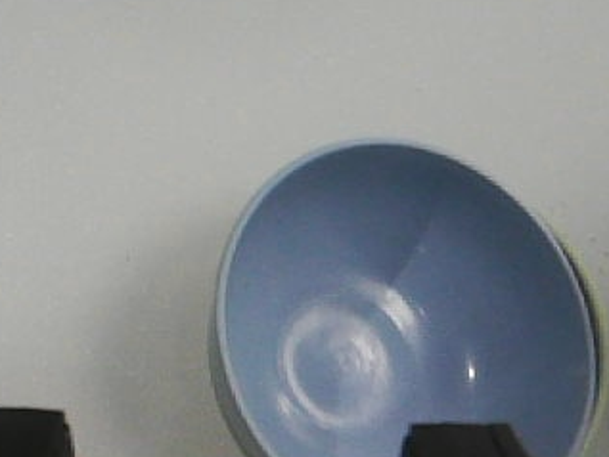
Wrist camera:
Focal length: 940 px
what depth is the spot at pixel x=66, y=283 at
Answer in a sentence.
It's about 37.6cm away.

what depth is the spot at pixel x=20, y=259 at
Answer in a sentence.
It's 37.8cm away.

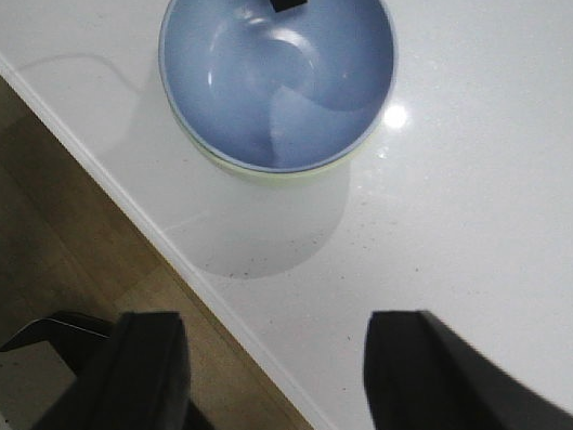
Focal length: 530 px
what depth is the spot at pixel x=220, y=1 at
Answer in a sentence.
It's about 32.4cm away.

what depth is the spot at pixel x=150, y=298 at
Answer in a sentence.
It's 104.7cm away.

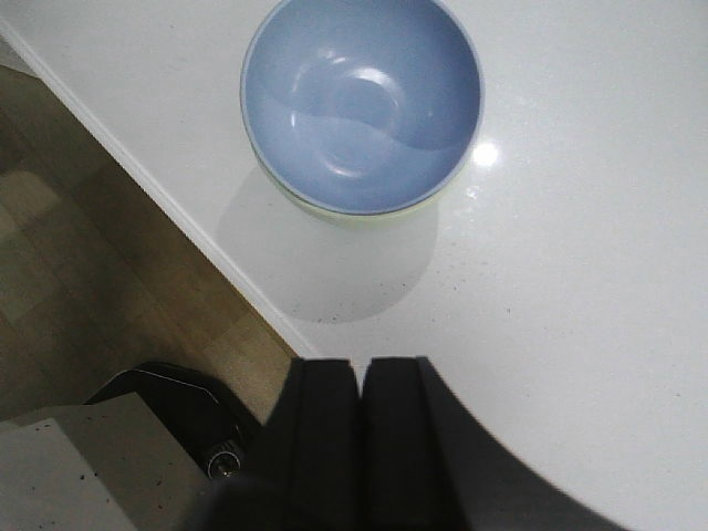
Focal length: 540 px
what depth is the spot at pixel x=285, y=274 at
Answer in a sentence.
It's about 34.6cm away.

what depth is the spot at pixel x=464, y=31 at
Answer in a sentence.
It's 30.6cm away.

